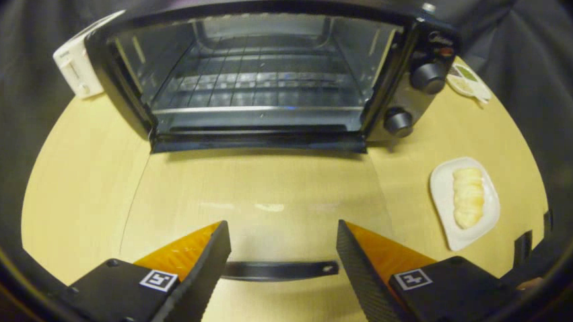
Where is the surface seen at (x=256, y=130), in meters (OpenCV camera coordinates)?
(-0.035, -0.040, 0.253)

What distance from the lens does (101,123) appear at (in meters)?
0.294

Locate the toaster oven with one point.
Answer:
(270,73)

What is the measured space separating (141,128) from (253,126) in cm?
14.0

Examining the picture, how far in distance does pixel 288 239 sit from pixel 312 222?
34 mm

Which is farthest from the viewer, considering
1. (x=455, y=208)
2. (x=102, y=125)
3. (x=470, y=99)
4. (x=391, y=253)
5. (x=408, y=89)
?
(x=470, y=99)

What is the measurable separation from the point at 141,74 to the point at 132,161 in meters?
0.148

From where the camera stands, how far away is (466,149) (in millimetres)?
301

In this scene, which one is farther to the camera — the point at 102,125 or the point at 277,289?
the point at 102,125

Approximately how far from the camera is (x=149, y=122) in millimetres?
223

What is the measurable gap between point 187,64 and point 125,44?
16.9cm

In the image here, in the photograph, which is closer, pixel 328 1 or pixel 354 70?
pixel 328 1

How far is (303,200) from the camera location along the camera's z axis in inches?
9.82

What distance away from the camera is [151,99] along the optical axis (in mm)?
211

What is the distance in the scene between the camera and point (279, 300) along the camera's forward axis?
7.38 inches

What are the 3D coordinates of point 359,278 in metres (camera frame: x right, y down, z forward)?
(0.037, 0.071, 0.095)

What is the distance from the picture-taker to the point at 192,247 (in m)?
0.107

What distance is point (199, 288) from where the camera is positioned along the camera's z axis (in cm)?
8.0

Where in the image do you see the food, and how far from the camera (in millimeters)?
[467,197], 221 millimeters
